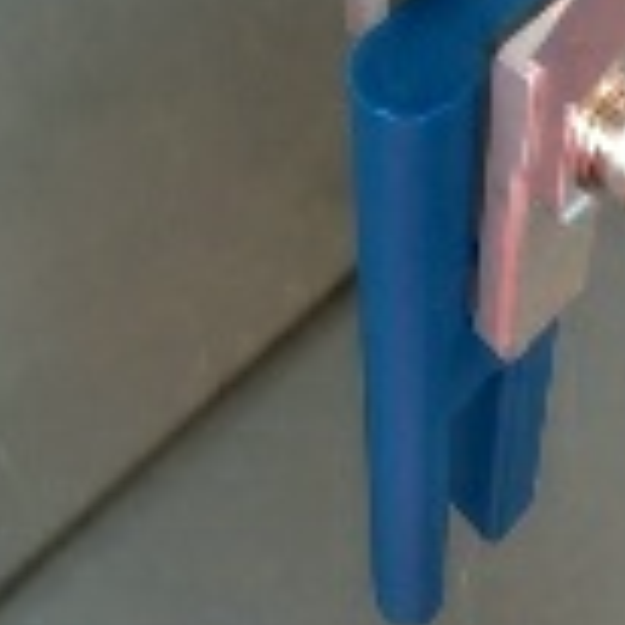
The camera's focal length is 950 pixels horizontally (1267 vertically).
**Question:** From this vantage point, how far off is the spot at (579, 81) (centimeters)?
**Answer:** 11.5cm or so.

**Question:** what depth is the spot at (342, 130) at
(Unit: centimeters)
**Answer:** 33.1cm from the camera.

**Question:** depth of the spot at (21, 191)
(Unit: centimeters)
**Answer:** It's roughly 28.6cm from the lens.

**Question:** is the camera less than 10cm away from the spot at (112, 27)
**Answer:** no

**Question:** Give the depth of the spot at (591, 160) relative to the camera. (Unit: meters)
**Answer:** That's 0.116m.

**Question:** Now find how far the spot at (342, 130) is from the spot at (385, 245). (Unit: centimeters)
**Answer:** About 20.2cm apart.

